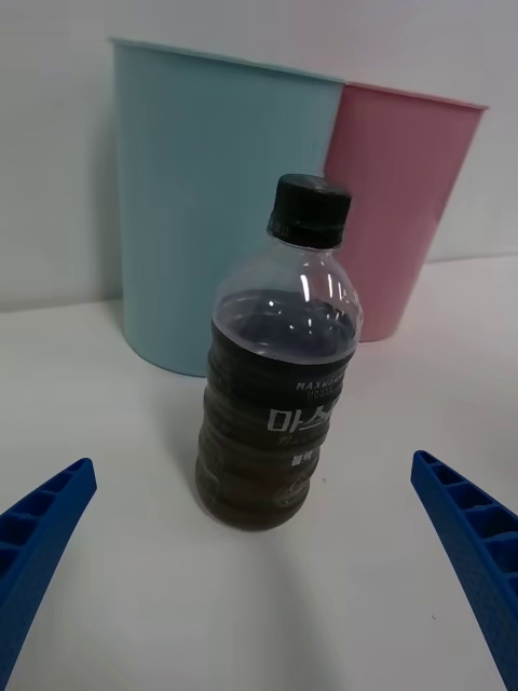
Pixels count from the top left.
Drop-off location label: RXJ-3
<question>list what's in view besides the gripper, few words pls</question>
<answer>bottle of dark drink, light blue bin, pink bin</answer>
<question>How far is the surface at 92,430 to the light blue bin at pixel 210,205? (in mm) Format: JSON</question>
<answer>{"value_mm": 169}</answer>
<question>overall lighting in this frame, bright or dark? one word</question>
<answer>Bright</answer>
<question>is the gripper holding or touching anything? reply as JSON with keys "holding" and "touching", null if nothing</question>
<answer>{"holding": null, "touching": null}</answer>
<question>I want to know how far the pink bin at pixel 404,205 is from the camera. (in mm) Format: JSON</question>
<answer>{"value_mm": 355}</answer>
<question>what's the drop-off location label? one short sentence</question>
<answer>The drop-off location label is RXJ-3.</answer>
